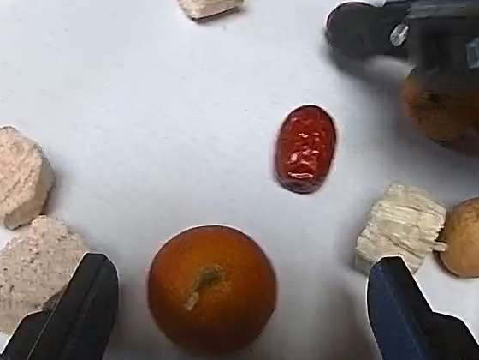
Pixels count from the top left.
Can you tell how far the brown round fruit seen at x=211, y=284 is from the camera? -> 11.9 cm.
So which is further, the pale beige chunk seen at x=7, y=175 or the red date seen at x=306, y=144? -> The red date.
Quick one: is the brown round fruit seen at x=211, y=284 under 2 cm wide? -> No.
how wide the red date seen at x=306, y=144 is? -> 1.8 cm.
